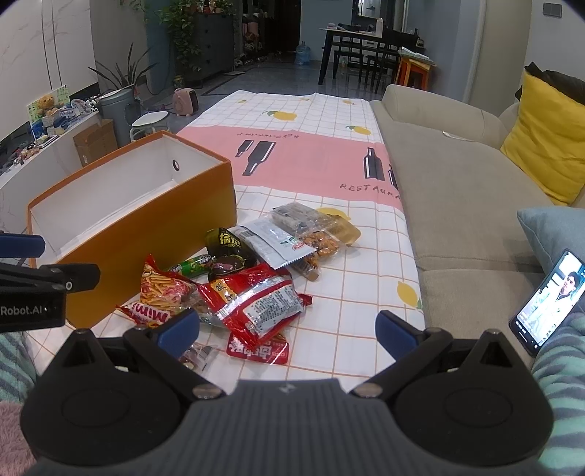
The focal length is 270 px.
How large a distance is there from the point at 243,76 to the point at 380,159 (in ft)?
11.190

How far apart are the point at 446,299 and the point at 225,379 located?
31.9 cm

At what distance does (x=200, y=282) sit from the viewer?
0.350 m

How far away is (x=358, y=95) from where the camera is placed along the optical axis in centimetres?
261.6

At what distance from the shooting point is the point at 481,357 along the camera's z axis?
63mm

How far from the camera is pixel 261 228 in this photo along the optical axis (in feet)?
1.316

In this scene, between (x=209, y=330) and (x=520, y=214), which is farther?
(x=520, y=214)

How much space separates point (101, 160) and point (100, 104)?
1574 mm

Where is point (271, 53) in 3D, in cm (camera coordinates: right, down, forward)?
(-36.2, -392.2, 456.8)

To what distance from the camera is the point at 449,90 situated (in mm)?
1886

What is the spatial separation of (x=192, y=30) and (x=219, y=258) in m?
3.106

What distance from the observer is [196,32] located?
7.201ft

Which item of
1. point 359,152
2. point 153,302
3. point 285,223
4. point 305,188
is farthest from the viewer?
point 359,152

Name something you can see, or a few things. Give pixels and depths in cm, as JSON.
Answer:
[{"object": "tablecloth", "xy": [311, 161], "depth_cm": 58.5}, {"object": "red packet", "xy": [256, 298], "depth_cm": 27.7}]

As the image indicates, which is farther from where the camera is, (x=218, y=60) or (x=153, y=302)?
(x=218, y=60)

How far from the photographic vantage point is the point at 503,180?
23.78 inches

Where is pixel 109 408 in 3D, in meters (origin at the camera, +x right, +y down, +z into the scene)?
(-0.039, 0.035, 0.043)

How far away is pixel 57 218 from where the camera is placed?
0.346m
